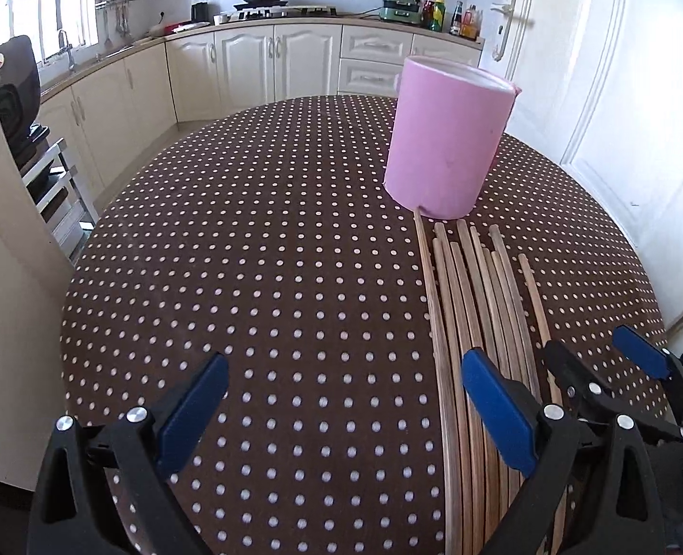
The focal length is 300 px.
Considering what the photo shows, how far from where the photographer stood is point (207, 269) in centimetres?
19.2

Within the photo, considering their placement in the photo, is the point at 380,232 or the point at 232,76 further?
the point at 232,76

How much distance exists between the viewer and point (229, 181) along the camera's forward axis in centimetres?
25.5

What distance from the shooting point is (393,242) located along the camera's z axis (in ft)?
0.720

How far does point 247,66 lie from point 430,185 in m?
2.029

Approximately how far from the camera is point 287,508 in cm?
10.6

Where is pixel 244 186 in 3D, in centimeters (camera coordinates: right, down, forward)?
(-8.8, -8.1, 25.1)

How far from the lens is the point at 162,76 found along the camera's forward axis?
4.978 feet

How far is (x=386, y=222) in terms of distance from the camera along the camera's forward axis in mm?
233

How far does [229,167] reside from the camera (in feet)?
0.888

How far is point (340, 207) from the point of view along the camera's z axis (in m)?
0.240

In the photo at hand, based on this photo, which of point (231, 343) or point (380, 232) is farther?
point (380, 232)

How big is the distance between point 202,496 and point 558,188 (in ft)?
1.520

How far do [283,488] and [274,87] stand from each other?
84.16 inches

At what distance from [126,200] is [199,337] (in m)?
0.188

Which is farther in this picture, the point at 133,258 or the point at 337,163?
the point at 337,163

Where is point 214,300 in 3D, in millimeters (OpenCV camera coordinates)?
(-80, 14, 177)

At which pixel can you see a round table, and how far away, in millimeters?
(257, 271), 194 millimeters
